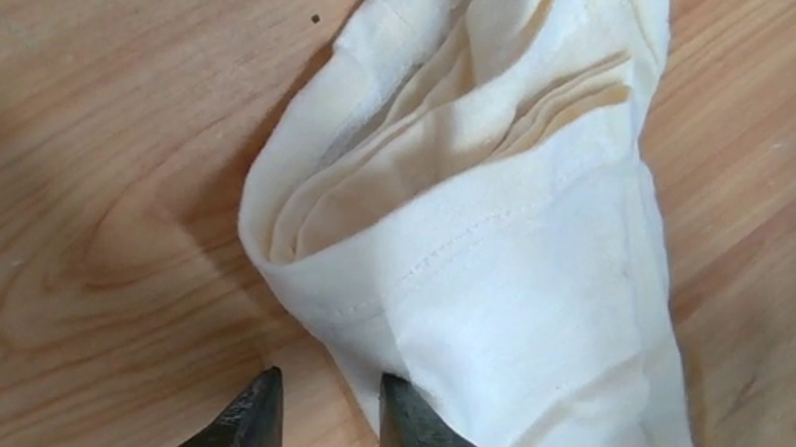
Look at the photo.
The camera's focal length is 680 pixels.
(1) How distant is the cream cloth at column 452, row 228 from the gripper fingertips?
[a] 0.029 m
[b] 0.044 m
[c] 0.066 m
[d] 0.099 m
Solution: b
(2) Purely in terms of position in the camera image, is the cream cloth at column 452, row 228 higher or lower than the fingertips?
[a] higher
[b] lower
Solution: a
